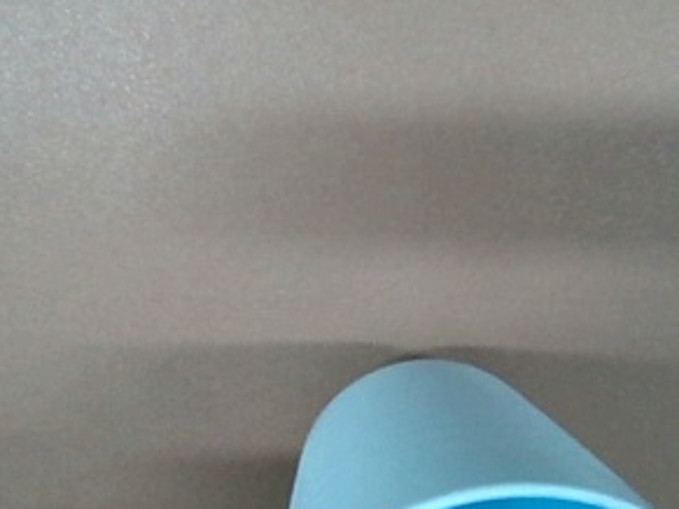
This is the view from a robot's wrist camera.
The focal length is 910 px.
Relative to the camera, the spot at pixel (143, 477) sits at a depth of 0.23 m.
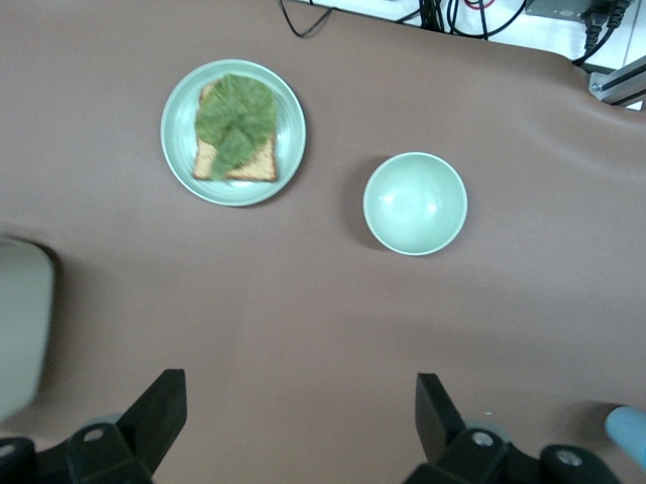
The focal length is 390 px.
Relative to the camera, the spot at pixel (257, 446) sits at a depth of 0.58 m.
